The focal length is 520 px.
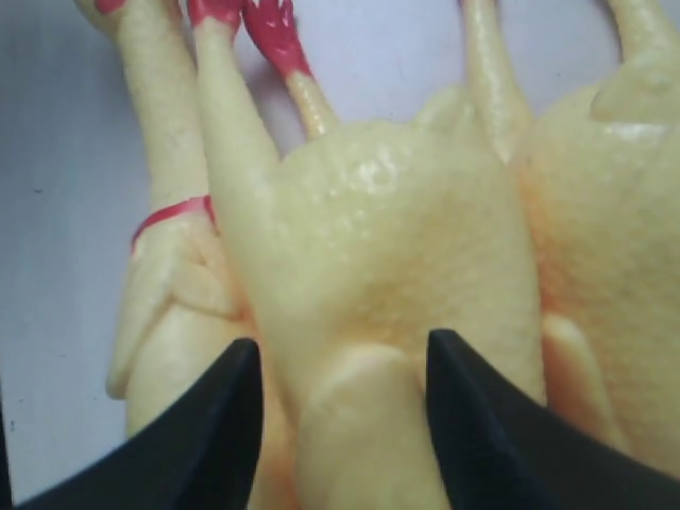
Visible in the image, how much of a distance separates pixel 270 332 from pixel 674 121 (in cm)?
12.2

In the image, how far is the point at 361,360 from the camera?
0.118 metres

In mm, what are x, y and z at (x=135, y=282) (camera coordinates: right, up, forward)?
(-59, -15, 154)

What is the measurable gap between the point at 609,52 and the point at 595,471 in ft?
0.605

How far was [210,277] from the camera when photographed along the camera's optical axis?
0.499 ft

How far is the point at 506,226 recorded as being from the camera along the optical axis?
140 millimetres

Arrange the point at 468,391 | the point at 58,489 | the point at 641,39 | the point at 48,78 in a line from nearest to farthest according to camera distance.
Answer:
the point at 58,489
the point at 468,391
the point at 641,39
the point at 48,78

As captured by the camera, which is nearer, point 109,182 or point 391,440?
point 391,440

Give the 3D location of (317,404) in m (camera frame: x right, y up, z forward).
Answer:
(-0.005, -0.038, 0.116)

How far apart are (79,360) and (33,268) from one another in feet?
0.156

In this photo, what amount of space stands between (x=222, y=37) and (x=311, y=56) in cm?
6.2

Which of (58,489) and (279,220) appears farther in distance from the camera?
(279,220)

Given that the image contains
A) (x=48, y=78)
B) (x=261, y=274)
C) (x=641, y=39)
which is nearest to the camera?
(x=261, y=274)

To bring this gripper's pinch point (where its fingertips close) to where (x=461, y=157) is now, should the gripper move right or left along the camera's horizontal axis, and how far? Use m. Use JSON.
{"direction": "right", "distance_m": 0.031}

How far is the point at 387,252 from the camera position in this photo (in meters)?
0.126

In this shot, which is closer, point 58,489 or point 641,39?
point 58,489

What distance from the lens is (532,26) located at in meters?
0.212

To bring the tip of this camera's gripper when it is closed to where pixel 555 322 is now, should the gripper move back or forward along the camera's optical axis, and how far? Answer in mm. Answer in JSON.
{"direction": "forward", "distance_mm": 32}

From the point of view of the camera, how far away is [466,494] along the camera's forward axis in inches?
3.57

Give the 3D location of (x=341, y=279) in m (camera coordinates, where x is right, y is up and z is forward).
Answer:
(0.001, -0.011, 0.124)

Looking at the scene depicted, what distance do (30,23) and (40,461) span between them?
0.670ft

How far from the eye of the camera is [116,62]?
0.246m

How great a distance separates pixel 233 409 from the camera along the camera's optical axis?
0.092 metres

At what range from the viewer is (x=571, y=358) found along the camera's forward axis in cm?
14.9

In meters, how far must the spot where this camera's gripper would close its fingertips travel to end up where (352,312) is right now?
0.015

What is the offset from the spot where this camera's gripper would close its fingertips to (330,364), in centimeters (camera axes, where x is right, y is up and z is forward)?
(-0.3, 0.3, 0.0)
